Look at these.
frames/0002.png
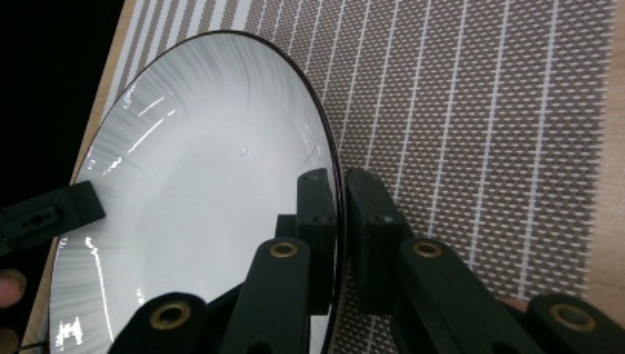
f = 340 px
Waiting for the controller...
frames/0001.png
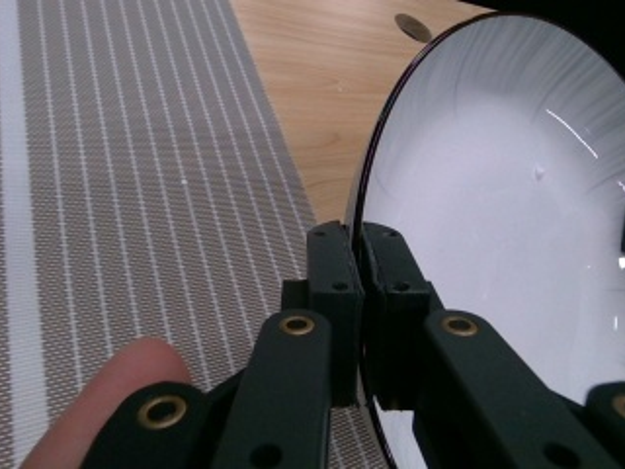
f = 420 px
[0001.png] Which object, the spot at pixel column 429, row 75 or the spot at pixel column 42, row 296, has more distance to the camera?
spot at pixel column 42, row 296
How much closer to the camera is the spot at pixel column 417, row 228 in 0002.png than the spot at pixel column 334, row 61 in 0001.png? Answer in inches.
10.6
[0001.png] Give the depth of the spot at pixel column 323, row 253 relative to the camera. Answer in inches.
3.7
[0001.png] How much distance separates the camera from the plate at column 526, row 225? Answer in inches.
6.9
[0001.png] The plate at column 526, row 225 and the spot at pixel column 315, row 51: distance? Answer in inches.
10.3
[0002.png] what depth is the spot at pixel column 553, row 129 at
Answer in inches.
3.6
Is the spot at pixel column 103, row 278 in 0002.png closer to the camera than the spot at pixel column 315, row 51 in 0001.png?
yes
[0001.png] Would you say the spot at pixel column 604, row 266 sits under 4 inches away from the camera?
no
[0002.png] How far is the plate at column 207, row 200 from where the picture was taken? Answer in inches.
6.4
